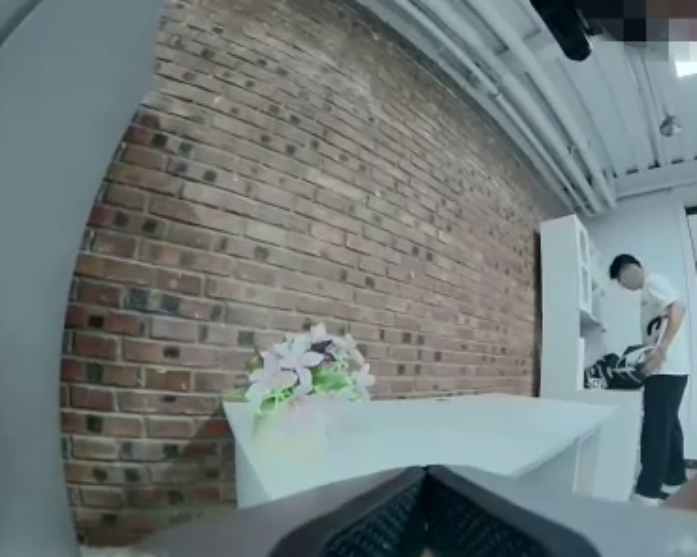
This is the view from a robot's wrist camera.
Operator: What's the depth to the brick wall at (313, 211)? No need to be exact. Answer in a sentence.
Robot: Along the camera's viewing axis, the brick wall at (313, 211) is 89 cm out.
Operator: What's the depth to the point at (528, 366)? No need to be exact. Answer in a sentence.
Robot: Along the camera's viewing axis, the point at (528, 366) is 144 cm out.
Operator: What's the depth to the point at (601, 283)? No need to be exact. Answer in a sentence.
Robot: Along the camera's viewing axis, the point at (601, 283) is 174 cm out.
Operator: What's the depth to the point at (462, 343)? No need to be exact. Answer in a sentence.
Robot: Along the camera's viewing axis, the point at (462, 343) is 115 cm out.
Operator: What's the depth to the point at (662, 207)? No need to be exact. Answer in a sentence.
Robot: Along the camera's viewing axis, the point at (662, 207) is 167 cm out.
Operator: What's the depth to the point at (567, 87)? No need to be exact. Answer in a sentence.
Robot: Along the camera's viewing axis, the point at (567, 87) is 150 cm out.
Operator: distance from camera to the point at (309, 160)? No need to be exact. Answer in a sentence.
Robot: The camera sees the point at (309, 160) at a depth of 91 cm.
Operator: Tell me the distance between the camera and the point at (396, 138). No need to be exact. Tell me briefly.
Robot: The camera depth at the point at (396, 138) is 113 cm.
